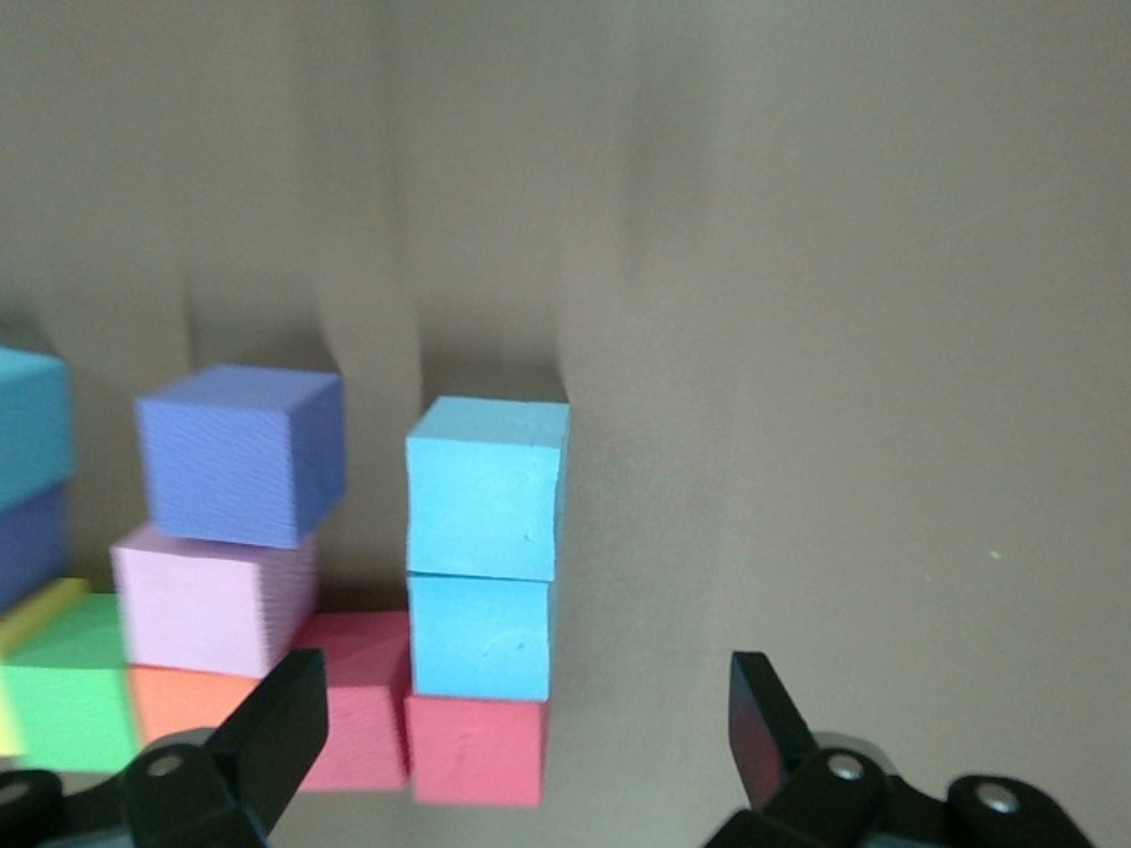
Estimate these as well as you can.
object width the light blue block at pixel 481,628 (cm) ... 5.9
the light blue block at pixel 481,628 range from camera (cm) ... 28.5
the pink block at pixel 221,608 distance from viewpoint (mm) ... 294
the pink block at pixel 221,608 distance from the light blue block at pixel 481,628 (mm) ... 114
